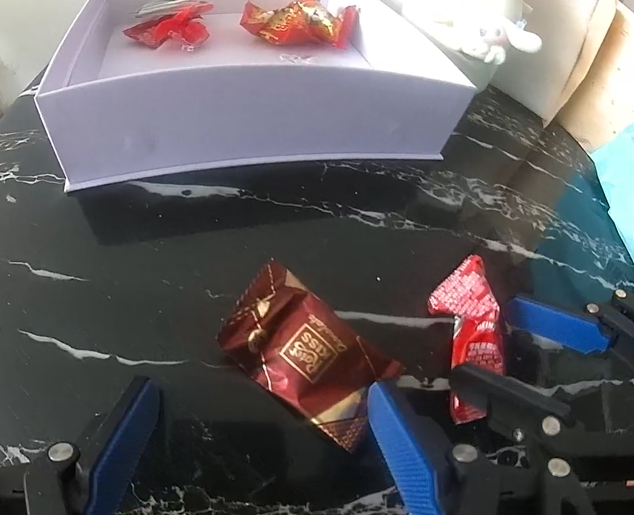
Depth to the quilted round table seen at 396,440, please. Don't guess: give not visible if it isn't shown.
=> not visible
If I'm looking through this camera, how far away is the open lavender box seen at 248,127? Don't guess: give not visible if it isn't shown.
=> 15.8cm.
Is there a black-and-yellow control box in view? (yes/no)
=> No.
Tell me which of the bright red packet seen at 475,334 and the spot at 410,138 sits nearer to the lens. Don't guess: give not visible if it isn't shown.
=> The bright red packet seen at 475,334.
Find a dark red candy packet. Give the pixel, then the depth in cm. Don't guess: give not visible if it isn't shown.
=> 306,357, 12.1cm
Where in the image do you see a black marble table, and how far from the camera (in cm)? Don't guess: give not visible if it isn't shown.
=> 47,316, 11.3cm
distance camera the spot at 328,217
=> 17.1cm.
Say the depth of the spot at 134,175.
=> 15.6cm.
